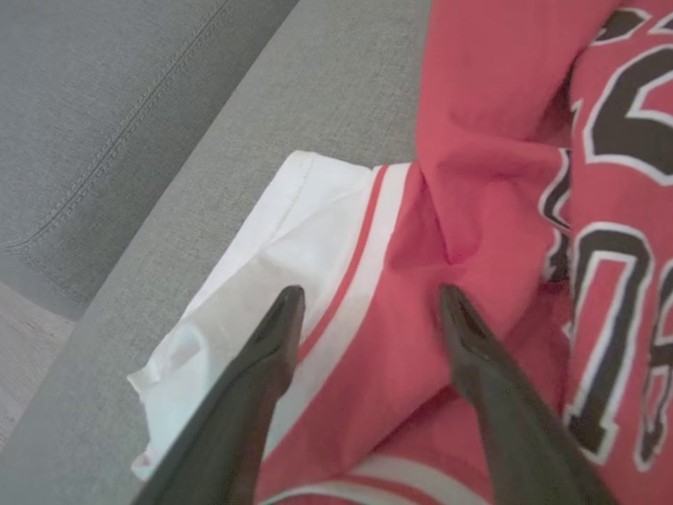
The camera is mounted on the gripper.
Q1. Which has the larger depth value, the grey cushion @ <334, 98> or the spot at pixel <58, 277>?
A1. That would be the spot at pixel <58, 277>.

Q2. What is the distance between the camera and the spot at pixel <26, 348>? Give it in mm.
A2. I'd say 699 millimetres.

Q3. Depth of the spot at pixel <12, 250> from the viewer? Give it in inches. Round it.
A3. Estimated at 12 inches.

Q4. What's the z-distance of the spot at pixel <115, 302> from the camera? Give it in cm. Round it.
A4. 19 centimetres, roughly.

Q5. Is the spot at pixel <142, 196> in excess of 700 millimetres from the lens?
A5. no

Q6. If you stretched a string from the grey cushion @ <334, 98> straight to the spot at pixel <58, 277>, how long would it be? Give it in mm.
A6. Close to 299 millimetres.

